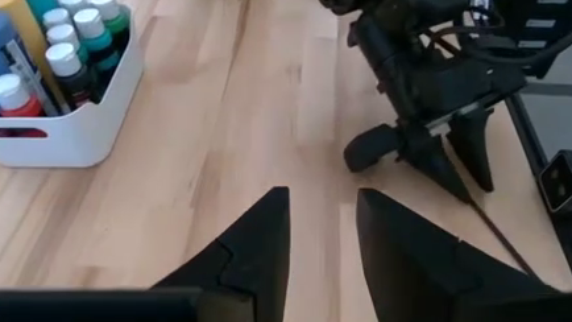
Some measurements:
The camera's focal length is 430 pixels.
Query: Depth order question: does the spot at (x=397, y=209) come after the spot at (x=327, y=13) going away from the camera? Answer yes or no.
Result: No.
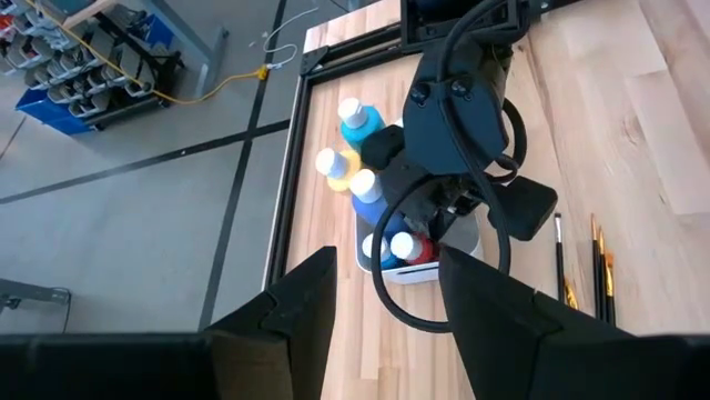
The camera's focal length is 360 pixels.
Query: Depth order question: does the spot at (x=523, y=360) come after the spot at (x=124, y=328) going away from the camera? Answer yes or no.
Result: No.
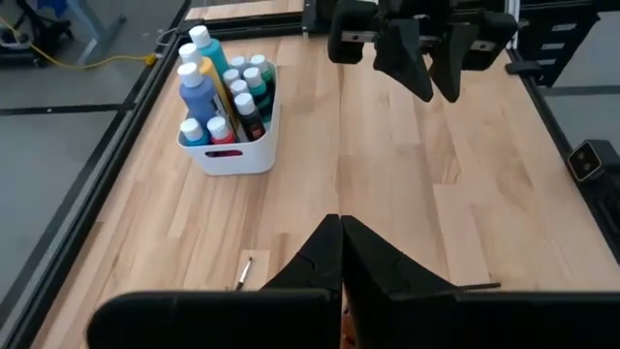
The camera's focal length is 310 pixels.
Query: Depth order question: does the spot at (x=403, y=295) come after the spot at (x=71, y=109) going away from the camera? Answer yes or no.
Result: No.
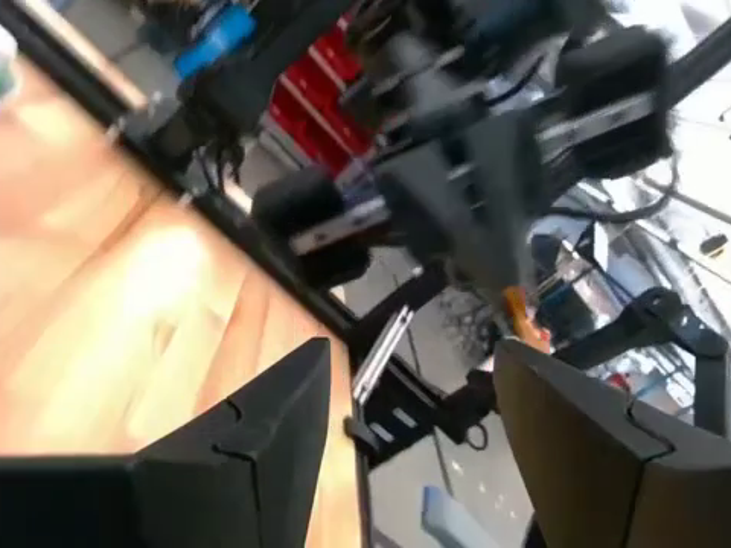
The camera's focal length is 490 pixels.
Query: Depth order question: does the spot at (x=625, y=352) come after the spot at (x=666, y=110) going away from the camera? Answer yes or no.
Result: Yes.
